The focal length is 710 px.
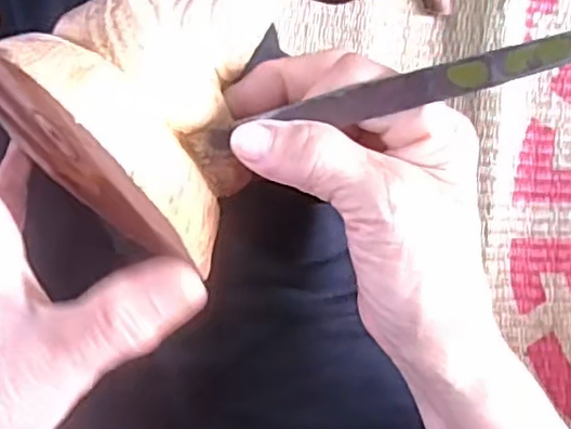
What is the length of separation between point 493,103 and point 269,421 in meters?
0.267

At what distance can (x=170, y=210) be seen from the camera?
0.241 meters

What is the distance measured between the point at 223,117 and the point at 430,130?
0.077m

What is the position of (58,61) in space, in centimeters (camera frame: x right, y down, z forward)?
(-7.4, -5.0, 23.7)

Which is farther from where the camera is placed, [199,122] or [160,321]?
[199,122]

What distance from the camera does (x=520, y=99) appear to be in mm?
487

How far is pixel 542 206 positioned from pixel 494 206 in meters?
0.042

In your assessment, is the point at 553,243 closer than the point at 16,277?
No

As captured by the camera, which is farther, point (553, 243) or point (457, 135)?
point (553, 243)

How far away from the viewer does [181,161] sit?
0.818ft

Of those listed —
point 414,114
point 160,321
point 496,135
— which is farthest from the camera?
point 496,135

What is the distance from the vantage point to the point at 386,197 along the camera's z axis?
23.4cm

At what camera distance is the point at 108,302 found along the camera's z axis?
0.220m

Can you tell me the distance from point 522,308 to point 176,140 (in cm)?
34.2

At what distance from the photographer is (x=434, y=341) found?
0.819 feet

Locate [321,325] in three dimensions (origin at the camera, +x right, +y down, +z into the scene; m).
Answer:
(0.017, 0.051, 0.332)

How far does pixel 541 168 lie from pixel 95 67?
35.9 cm

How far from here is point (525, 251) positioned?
504 millimetres

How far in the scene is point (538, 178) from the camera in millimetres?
499

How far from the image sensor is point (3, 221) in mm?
243

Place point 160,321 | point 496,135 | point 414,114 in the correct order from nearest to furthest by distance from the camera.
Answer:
point 160,321
point 414,114
point 496,135

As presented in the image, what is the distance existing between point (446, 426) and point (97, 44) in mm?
193

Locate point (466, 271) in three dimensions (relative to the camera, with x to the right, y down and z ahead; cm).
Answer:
(6.6, 2.1, 25.5)
